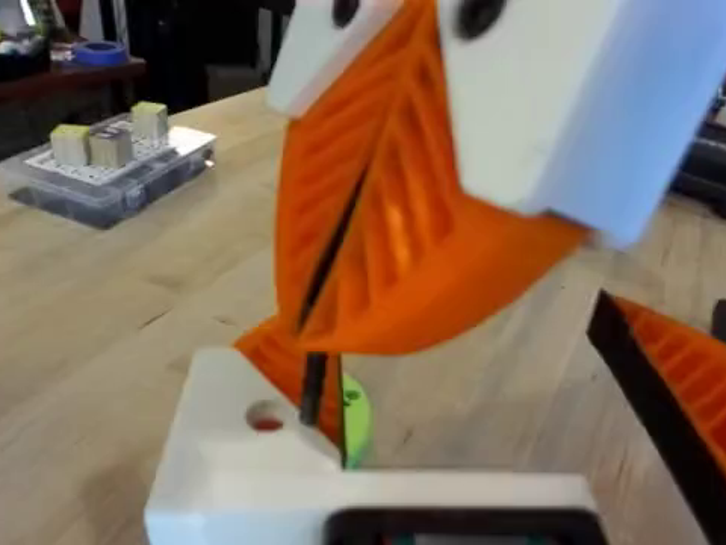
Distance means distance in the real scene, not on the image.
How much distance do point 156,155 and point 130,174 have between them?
0.153ft

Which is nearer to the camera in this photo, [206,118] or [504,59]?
[504,59]

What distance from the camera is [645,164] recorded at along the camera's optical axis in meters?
0.062

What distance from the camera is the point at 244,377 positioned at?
0.094 meters

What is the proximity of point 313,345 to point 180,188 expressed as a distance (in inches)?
20.24

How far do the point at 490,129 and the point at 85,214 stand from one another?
19.74 inches

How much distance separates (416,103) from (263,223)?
46.3 centimetres

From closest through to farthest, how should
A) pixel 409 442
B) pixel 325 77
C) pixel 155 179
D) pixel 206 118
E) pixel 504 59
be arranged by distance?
pixel 504 59
pixel 325 77
pixel 409 442
pixel 155 179
pixel 206 118

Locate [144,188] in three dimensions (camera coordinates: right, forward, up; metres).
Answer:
(-0.207, 0.514, 0.079)

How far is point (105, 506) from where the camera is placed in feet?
0.930

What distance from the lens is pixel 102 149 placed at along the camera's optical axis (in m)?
0.493

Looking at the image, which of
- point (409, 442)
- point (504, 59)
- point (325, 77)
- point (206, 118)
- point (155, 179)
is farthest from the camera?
point (206, 118)

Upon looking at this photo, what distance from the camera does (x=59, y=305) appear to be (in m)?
0.399

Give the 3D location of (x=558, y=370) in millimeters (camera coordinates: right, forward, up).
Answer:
(144, 411, -72)

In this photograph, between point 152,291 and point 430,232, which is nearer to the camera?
point 430,232

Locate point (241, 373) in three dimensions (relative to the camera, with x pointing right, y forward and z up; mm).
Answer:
(-21, 96, -18)

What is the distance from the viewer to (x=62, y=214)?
1.624 ft

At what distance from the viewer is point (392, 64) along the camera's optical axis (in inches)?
3.32

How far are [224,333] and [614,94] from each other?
37.0 cm

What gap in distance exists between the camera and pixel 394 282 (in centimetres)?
7.9

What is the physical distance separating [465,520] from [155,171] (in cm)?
51.7

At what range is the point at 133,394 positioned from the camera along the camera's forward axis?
13.53 inches

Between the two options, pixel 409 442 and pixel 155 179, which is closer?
pixel 409 442
